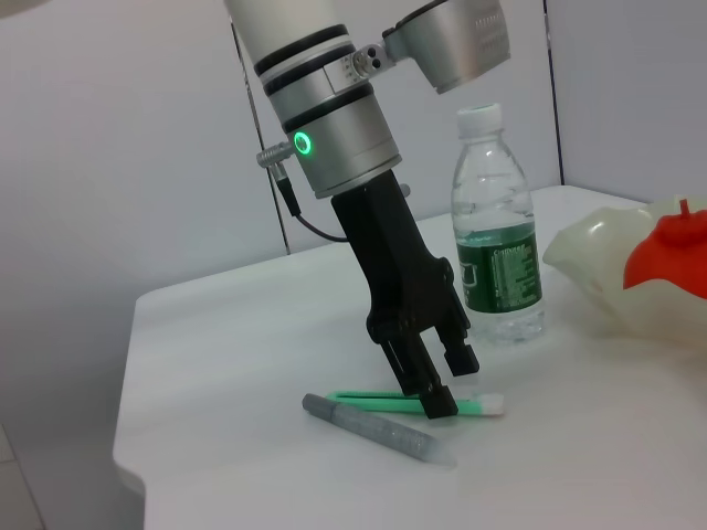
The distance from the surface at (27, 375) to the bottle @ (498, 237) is 64.2 centimetres.
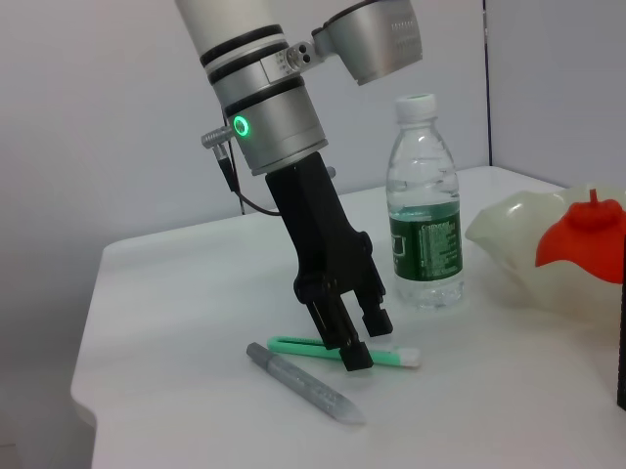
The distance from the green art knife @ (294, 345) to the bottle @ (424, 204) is 15.3 centimetres.
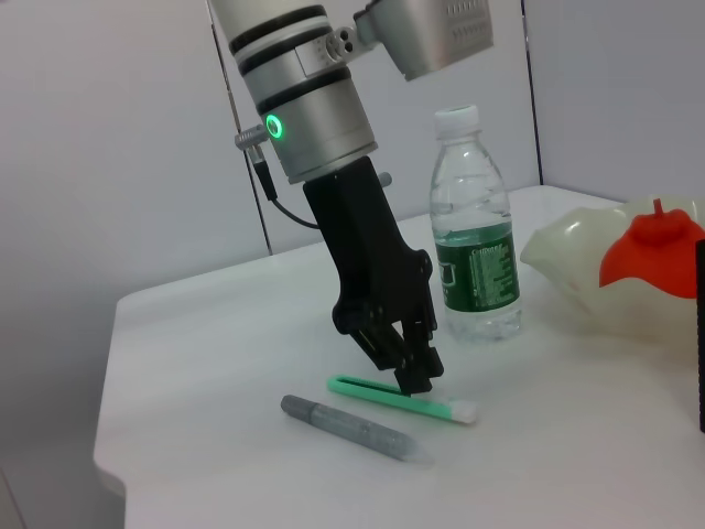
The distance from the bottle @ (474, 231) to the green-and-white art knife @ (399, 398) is 13.3 centimetres.
